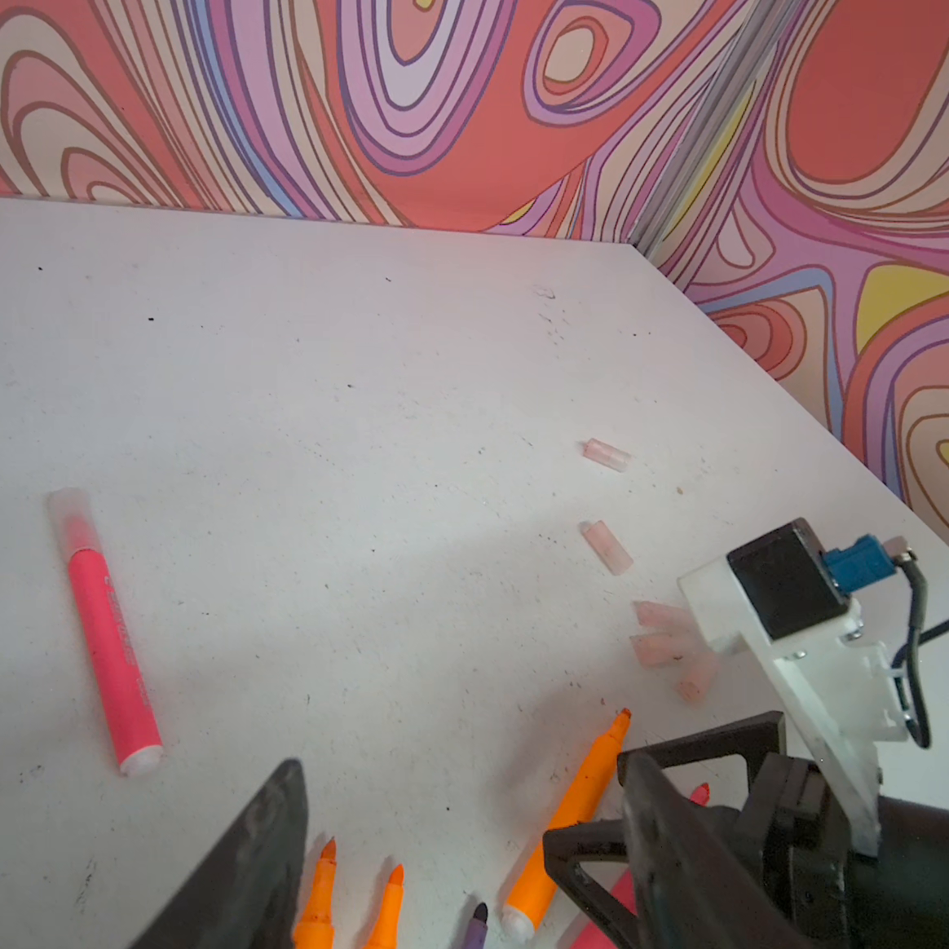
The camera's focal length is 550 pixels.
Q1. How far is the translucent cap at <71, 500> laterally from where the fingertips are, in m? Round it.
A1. 0.20 m to the left

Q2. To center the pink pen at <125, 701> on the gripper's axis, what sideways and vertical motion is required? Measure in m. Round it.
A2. 0.14 m to the left / 0.09 m down

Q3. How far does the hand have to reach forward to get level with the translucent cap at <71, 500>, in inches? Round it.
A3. 7 in

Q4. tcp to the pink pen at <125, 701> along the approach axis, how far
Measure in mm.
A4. 99 mm

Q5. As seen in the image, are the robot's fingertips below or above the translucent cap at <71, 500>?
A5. below

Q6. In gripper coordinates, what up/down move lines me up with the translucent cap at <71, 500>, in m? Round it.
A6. 0.05 m down

